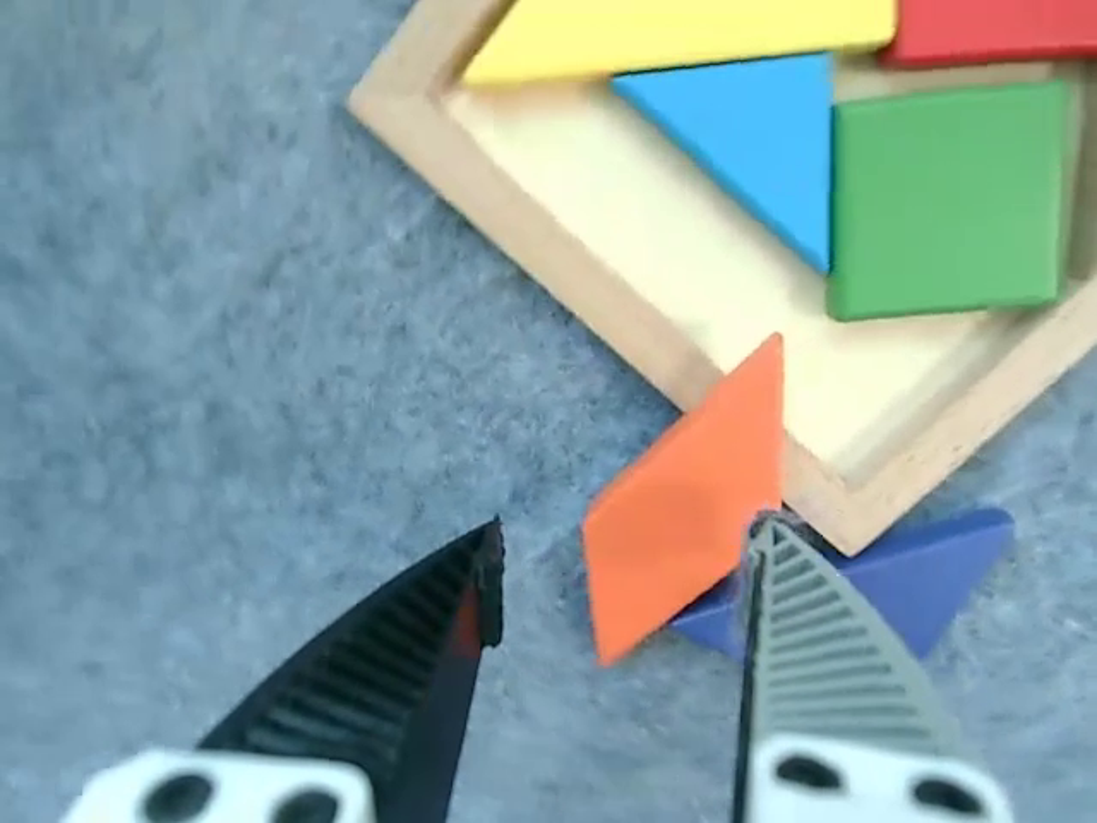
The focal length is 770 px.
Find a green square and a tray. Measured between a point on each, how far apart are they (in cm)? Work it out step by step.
Green square: at (950, 179), depth: about 12.2 cm
Tray: at (554, 170), depth: about 13.6 cm
Offset across the image: about 6.2 cm
Depth offset = 13.6 - 12.2 = 1.4 cm
Total distance = sqrt(offset across the image^2 + depth offset^2) = sqrt(6.2^2 + 1.4^2) = 6.4 cm
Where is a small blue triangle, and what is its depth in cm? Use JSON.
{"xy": [751, 119], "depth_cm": 12.4}
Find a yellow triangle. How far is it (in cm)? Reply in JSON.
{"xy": [545, 38], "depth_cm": 12.3}
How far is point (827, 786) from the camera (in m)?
0.074
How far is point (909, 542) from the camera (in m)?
0.143
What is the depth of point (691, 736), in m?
0.165
